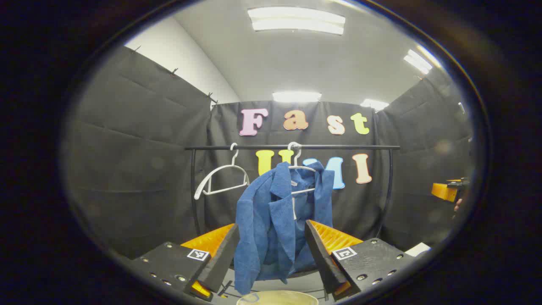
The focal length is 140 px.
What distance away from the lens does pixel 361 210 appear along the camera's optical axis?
3.022 ft

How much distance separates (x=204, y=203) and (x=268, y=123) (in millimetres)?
1076

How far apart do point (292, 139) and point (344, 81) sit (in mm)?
2411

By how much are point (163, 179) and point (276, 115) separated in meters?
1.227

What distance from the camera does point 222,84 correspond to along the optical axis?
2343mm

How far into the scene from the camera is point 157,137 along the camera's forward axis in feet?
2.368

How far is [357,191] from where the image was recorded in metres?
0.974

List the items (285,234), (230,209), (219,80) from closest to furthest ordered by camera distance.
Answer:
(285,234) < (230,209) < (219,80)

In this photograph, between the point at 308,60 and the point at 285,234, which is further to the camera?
the point at 308,60

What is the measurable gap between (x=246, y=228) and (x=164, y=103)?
45.87 inches

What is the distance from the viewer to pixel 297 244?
453 mm

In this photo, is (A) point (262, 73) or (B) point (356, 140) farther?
(A) point (262, 73)

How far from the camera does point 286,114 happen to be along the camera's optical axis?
132.8 cm

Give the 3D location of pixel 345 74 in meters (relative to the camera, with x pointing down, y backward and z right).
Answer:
(-1.879, -2.001, 1.548)

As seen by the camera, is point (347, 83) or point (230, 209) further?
point (347, 83)

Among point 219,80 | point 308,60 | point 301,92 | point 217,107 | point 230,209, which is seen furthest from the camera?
point 301,92

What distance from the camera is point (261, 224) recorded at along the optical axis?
0.366m

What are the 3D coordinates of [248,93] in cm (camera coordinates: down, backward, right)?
(-184.5, -324.6, -58.4)

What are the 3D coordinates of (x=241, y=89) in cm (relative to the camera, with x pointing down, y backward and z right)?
(-188.2, -300.0, -72.5)

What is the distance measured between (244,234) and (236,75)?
10.185 ft

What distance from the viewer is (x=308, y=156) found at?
1161mm

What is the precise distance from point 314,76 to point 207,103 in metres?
2.261

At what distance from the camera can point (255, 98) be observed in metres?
3.527
